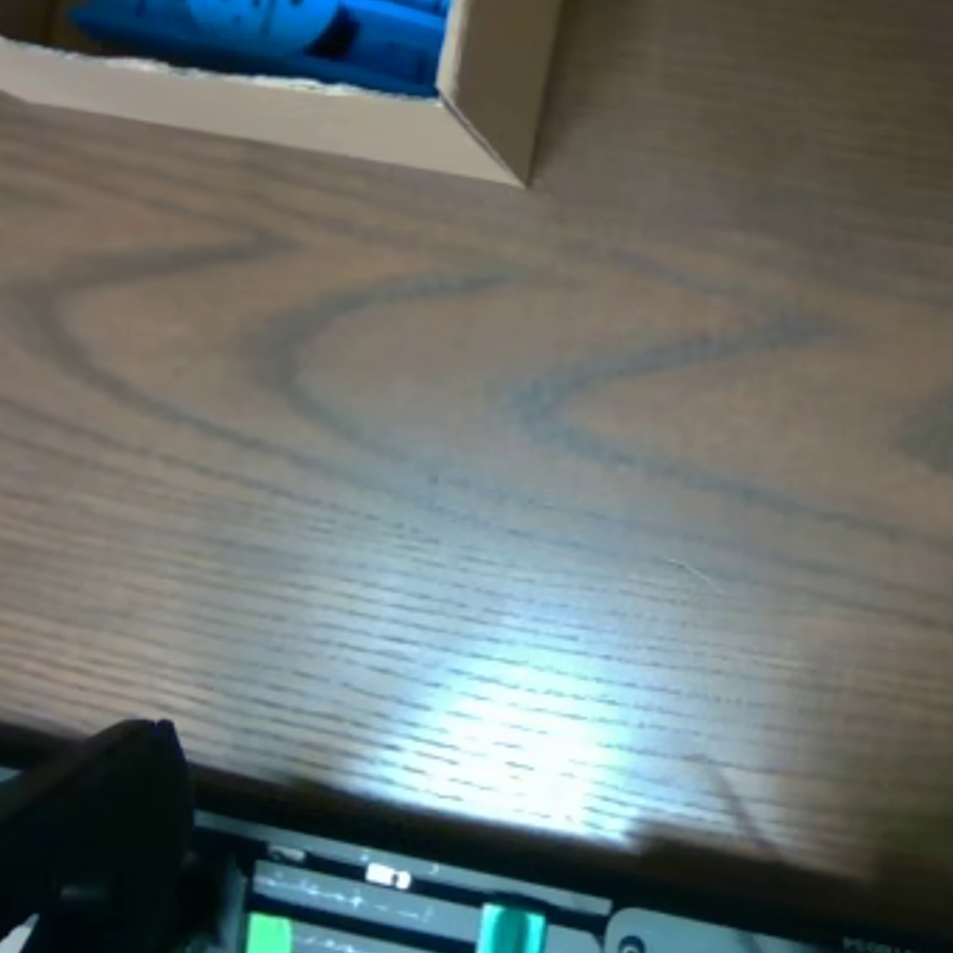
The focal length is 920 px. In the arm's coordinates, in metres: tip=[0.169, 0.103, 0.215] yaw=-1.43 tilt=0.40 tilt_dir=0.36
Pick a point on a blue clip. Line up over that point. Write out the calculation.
Blue clip: at (316, 15)
Spot straight below the gripper: (673, 529)
Gap right in the image ~ -0.116 m
Gap up in the image ~ 0.169 m
Image right, in the arm's axes = (cos(yaw), sin(yaw)) = (cos(-1.43), sin(-1.43)) = (0.140, -0.990)
Image up, in the arm's axes = (-sin(yaw), cos(yaw)) = (0.990, 0.140)
Move = gap right * image right + gap up * image up = -0.116 * (0.140, -0.990) + 0.169 * (0.990, 0.140) = (0.151, 0.139) m
New position = tip + move = (0.169, 0.103) + (0.151, 0.139) = (0.320, 0.242) m
Distance to move = sqrt(0.151**2 + 0.139**2) = 0.205 m
Already lined up (within 0.02 m)? 0.205 >= 0.02, so no
